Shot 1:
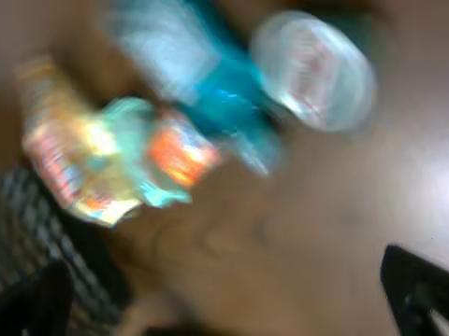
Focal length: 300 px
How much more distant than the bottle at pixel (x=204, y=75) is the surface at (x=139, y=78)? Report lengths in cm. Something like 5.8 cm.
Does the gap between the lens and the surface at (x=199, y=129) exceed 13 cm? yes
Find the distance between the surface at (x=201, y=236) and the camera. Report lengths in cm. 36.7 cm from the camera.
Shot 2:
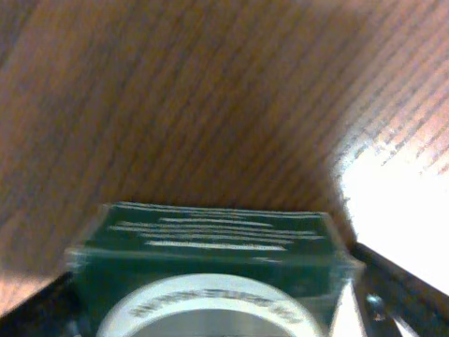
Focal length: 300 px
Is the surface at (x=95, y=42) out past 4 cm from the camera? yes
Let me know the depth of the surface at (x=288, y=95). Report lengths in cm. About 7.5 cm.
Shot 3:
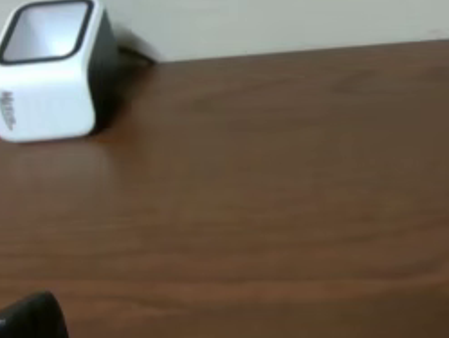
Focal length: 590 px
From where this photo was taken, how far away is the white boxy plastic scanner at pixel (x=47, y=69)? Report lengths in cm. Depth: 50.0 cm.
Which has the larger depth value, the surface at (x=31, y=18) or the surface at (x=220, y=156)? The surface at (x=31, y=18) is further.
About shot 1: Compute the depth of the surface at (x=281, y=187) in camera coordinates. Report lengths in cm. Looks like 26.1 cm.
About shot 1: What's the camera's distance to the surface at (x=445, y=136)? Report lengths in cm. About 17.6 cm from the camera.
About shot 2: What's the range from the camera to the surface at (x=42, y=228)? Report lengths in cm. Close to 8.8 cm.
